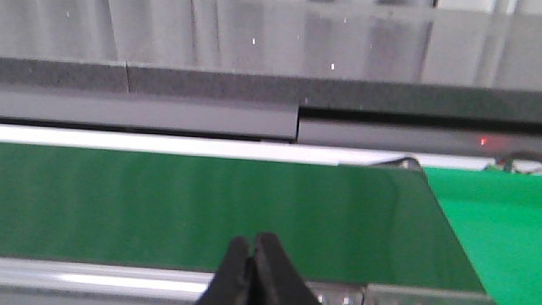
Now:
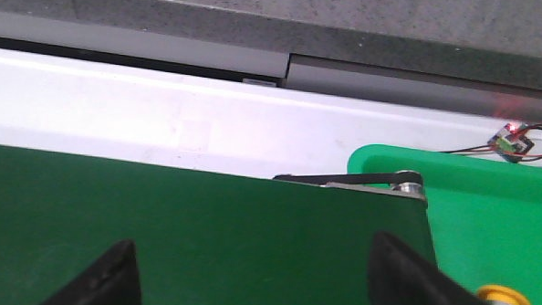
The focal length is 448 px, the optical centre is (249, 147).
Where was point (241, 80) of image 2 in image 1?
[259, 140]
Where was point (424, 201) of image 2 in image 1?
[422, 173]
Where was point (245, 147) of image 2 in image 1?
hidden
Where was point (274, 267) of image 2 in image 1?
[300, 206]
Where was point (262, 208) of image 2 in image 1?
[286, 176]
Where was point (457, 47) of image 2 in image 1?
[433, 87]
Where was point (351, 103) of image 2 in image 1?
[355, 150]
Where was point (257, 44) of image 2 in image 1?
[271, 100]
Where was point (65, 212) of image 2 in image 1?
[125, 178]
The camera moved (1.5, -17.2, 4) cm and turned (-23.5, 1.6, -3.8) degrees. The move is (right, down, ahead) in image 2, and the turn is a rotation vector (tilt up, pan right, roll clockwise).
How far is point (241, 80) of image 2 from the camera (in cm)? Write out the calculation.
Same point in image 1: (259, 140)
Lens distortion: small
Without the rotation = (259, 140) rotated by (23.5, -1.6, 3.8) degrees = (254, -56)
Shift in y = -56 - 80 = -136 px
Pixels from centre = -56 - 147 = -203 px
Depth = (focal length * move down - pixels from centre * move ahead) / shift = (448 * (-17.2) - (-203) * 4) / (-136) = (-7705.6 - (-812)) / (-136) = -6893.6 / (-136) = 50.7 cm
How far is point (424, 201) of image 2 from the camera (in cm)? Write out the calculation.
Same point in image 1: (422, 173)
Lens distortion: small
Without the rotation = (422, 173) rotated by (23.5, -1.6, 3.8) degrees = (421, -5)
Shift in y = -5 - 201 = -206 px
Pixels from centre = -5 - 147 = -152 px
Depth = (focal length * move down - pixels from centre * move ahead) / shift = (448 * (-17.2) - (-152) * 4) / (-206) = (-7705.6 - (-608)) / (-206) = -7097.6 / (-206) = 34.5 cm
